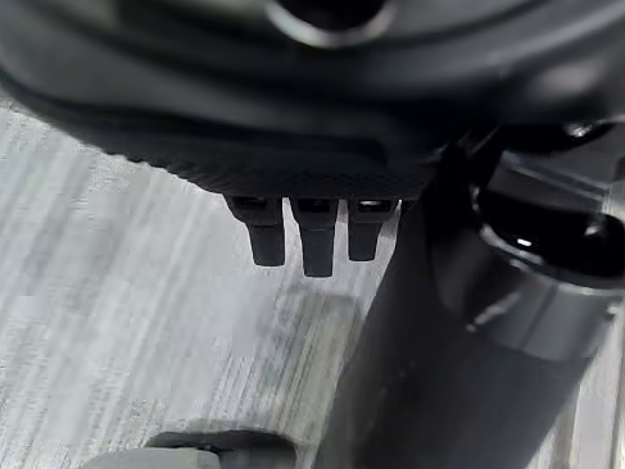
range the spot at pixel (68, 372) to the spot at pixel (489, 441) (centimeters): 59.8
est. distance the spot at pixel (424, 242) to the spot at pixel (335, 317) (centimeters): 53.1
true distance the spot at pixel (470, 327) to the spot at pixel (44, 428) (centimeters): 62.2
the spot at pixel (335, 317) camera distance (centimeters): 57.5
